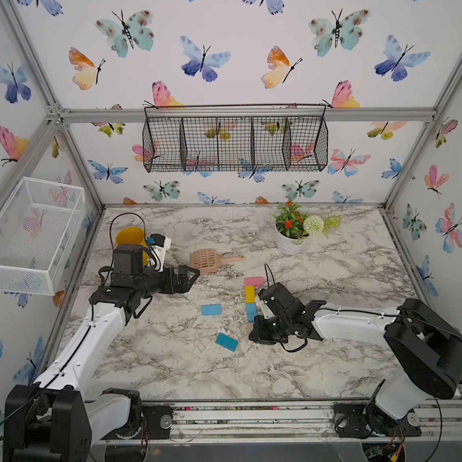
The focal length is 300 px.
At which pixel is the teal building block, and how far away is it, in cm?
(231, 344), 88.0 cm
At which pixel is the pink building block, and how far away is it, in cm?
(249, 282), 102.3 cm
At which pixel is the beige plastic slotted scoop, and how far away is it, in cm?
(205, 260), 104.7 cm
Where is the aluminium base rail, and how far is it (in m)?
(205, 421), 0.767 m
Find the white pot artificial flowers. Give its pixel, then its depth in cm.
(293, 228), 97.0 cm
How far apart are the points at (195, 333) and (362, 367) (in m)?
0.479
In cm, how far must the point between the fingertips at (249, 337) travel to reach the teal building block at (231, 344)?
5.5
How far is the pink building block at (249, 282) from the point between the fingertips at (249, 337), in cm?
20.1
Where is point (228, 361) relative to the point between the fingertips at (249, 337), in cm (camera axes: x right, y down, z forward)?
-6.2, 5.8, -2.6
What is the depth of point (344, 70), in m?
0.874
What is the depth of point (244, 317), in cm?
93.2
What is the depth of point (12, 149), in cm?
80.4
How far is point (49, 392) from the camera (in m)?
0.422
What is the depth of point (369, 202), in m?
1.266
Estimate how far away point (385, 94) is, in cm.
91.8
